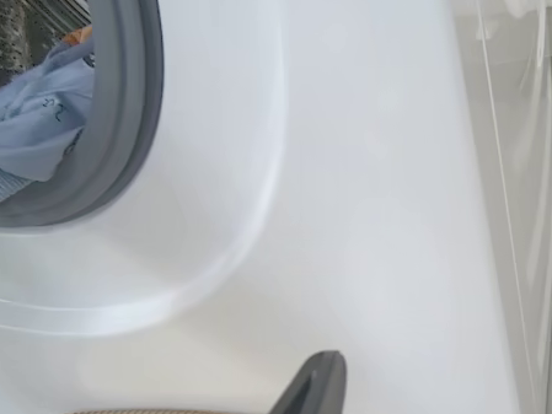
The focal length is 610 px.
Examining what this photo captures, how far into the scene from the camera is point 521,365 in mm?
343

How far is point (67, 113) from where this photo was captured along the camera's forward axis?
37.4 cm

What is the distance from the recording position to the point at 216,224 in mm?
359

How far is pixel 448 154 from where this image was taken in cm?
25.6

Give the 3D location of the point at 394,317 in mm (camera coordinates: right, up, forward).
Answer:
(65, -62, 332)

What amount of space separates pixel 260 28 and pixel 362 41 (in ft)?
0.174

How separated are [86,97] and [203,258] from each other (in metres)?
0.107

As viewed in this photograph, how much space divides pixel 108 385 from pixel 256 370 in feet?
0.448

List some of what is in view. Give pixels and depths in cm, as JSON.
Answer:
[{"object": "washing machine", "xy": [347, 198], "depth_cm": 29.2}]

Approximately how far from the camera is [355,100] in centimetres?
25.9

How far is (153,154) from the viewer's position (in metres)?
0.353

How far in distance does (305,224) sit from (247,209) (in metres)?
0.036

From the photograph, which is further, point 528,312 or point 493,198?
point 528,312

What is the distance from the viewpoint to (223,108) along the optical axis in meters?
0.314

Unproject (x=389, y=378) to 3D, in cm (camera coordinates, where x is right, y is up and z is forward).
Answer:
(6.9, -10.9, 36.9)

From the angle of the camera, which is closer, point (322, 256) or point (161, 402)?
point (322, 256)

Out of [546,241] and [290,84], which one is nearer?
[290,84]

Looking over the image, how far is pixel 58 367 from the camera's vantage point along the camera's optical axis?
49.5cm
